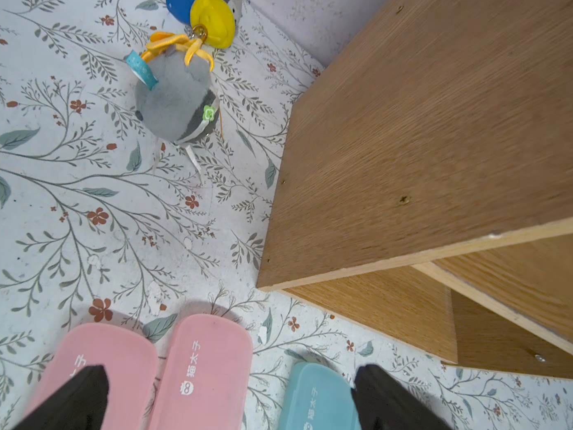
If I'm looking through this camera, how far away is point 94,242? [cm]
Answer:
21.0
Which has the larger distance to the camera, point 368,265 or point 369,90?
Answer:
point 369,90
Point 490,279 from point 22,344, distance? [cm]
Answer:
31.7
